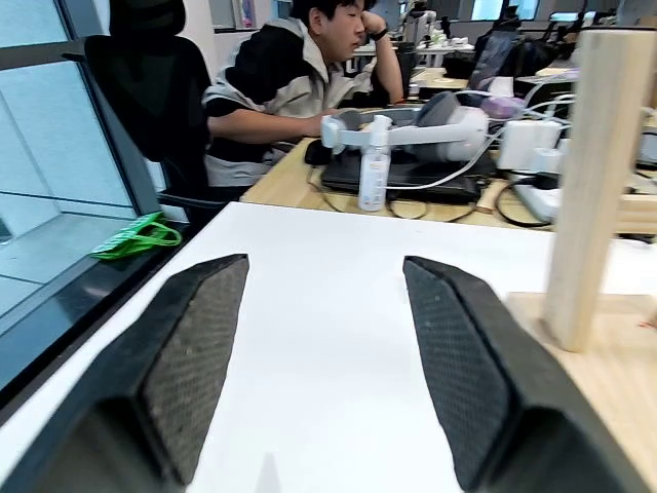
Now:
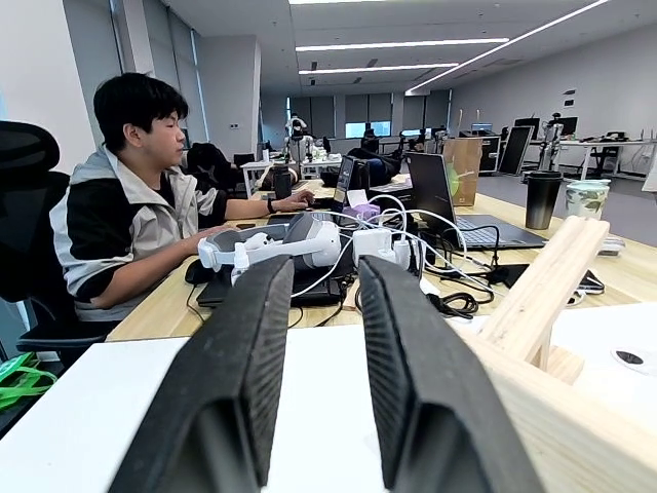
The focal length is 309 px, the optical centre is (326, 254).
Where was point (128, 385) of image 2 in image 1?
[268, 241]
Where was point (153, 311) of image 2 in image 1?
[278, 183]
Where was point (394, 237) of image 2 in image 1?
[563, 134]
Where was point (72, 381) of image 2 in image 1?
[220, 228]
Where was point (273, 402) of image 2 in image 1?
on the gripper
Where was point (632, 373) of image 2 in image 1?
out of view
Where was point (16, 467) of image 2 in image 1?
hidden
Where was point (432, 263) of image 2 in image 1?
hidden
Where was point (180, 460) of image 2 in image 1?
on the gripper
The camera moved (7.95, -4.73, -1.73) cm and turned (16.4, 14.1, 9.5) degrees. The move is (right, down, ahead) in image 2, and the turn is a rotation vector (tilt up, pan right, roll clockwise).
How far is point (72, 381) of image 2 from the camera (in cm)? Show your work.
Match in image 1: (220, 228)
Lens distortion: small
Corrected for the turn = (220, 228) rotated by (-16.4, -14.1, -9.5) degrees = (125, 348)
Parallax in x = 125 - 72 = 53 px
Pixels from centre = 125 - 326 = -201 px
Depth = (focal length × move right - pixels from centre × move ahead) / parallax = (309 × 7.95 - (-201) × (-1.73)) / 53 = (2456.55 - 347.73) / 53 = 2108.82 / 53 = 39.8 cm
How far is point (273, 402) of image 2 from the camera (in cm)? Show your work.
Match in image 1: it moves with the camera, so can't triangulate
Depth by eye ≈ 7.1 cm
